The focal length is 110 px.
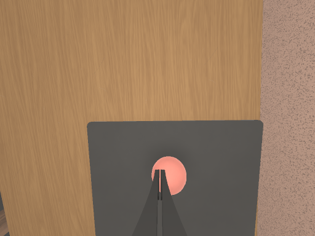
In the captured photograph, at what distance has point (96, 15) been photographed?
0.749 ft

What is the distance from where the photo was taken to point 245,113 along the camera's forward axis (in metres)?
0.24

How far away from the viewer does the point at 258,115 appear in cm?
23.5

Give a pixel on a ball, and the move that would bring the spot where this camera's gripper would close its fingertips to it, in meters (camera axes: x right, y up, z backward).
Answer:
[172,173], offset (0.022, -0.043, -0.081)

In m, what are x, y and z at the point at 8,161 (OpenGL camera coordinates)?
(-0.358, -0.104, -0.270)

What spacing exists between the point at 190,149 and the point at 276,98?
0.55 m

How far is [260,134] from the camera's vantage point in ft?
0.78

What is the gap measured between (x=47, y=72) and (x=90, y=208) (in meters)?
0.33

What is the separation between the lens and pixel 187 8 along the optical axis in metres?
0.22

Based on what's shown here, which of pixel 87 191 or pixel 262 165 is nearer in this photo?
pixel 87 191

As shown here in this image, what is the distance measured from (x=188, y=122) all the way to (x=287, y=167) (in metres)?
0.58

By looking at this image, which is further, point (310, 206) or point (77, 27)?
point (310, 206)

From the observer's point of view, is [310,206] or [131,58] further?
[310,206]

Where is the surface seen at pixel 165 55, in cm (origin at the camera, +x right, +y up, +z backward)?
(1.7, 12.9, -23.1)

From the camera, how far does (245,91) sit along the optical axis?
231 mm

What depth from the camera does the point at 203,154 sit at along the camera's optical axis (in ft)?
0.81

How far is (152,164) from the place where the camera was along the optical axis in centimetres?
25.3

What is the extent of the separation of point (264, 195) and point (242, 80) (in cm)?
72.7
